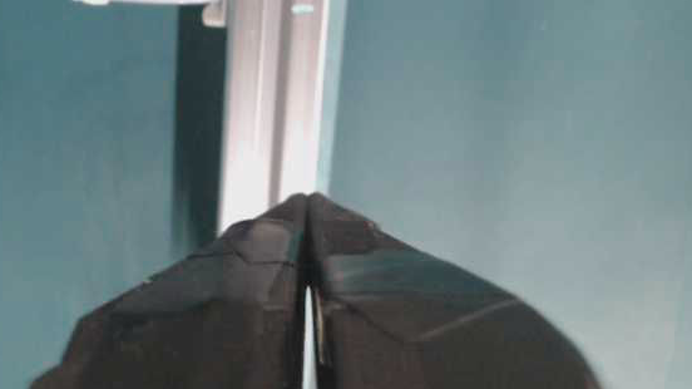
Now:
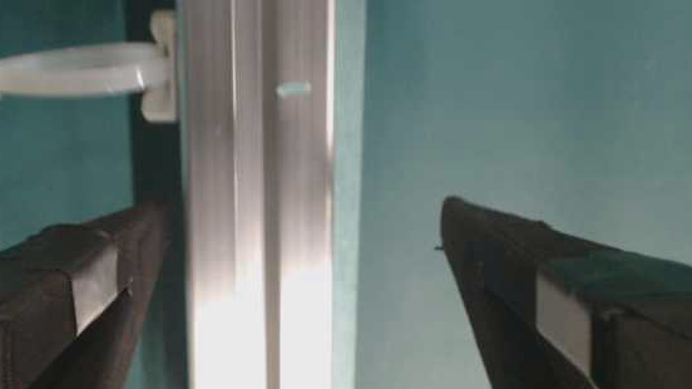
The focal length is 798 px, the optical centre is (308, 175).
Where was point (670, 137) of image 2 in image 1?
[554, 81]
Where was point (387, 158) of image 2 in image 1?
[357, 82]
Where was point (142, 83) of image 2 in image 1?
[203, 0]
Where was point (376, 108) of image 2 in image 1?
[351, 45]
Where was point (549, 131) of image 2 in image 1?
[471, 70]
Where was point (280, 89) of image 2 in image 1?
[293, 8]
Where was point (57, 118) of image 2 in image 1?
[125, 35]
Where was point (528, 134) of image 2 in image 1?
[456, 72]
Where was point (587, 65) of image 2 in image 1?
[499, 26]
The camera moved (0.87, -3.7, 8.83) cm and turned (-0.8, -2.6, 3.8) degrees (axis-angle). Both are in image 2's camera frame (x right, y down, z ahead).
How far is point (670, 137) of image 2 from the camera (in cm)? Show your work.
In image 1: (554, 81)
Lens distortion: small
Corrected for the turn = (554, 81) rotated by (0.8, 2.6, -3.8) degrees = (587, 51)
Disparity in y = 51 - 137 = -86 px
Pixels from centre = 51 - 175 = -124 px
Depth = (focal length * move down - pixels from centre * move ahead) / disparity = (798 * (-3.7) - (-124) * 8.83) / (-86) = (-2952.6 - (-1094.92)) / (-86) = -1857.68 / (-86) = 21.6 cm
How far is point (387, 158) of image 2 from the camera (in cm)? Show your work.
In image 1: (357, 82)
Lens distortion: small
Corrected for the turn = (357, 82) rotated by (0.8, 2.6, -3.8) degrees = (387, 66)
Disparity in y = 66 - 158 = -92 px
Pixels from centre = 66 - 175 = -109 px
Depth = (focal length * move down - pixels from centre * move ahead) / disparity = (798 * (-3.7) - (-109) * 8.83) / (-92) = (-2952.6 - (-962.47)) / (-92) = -1990.13 / (-92) = 21.6 cm
